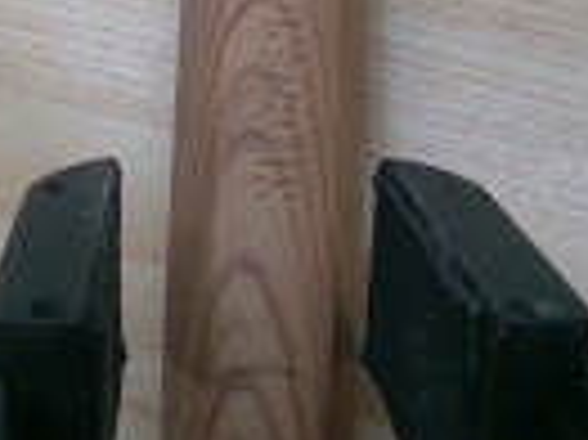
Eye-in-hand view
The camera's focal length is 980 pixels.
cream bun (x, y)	no cream bun visible
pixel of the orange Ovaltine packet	not in this picture
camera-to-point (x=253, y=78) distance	11cm
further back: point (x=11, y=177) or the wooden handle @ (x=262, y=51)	point (x=11, y=177)
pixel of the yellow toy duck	no yellow toy duck visible
